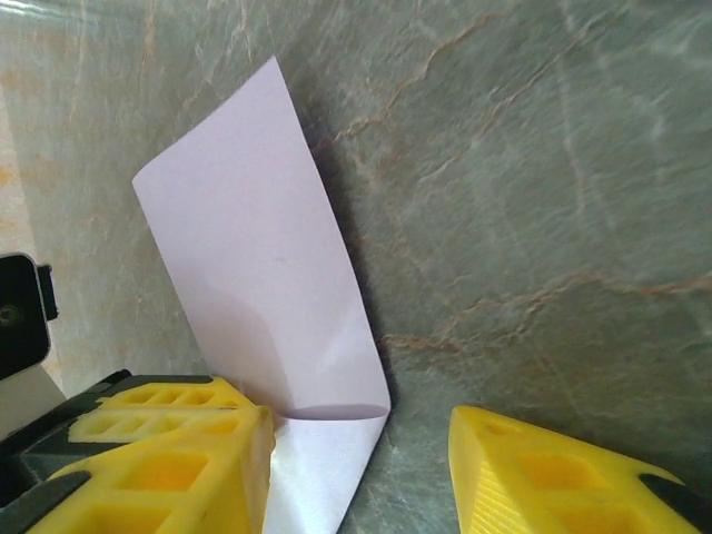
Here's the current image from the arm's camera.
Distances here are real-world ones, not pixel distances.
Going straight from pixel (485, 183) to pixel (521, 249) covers 1.4 cm.
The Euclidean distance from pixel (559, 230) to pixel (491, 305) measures 2.0 cm.
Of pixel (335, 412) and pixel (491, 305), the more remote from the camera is pixel (335, 412).
